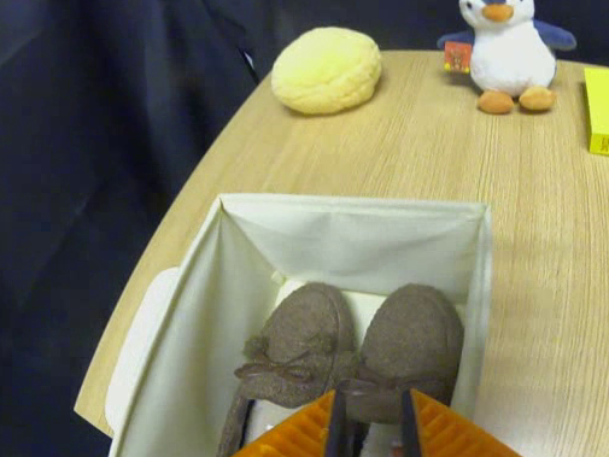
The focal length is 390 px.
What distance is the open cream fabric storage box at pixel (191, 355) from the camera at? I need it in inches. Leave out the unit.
10.7
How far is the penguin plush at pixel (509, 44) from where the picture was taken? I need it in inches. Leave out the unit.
16.5
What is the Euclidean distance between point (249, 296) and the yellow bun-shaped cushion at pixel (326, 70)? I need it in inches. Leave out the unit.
14.8
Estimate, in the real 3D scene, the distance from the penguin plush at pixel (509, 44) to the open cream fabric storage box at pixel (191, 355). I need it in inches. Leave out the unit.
21.4
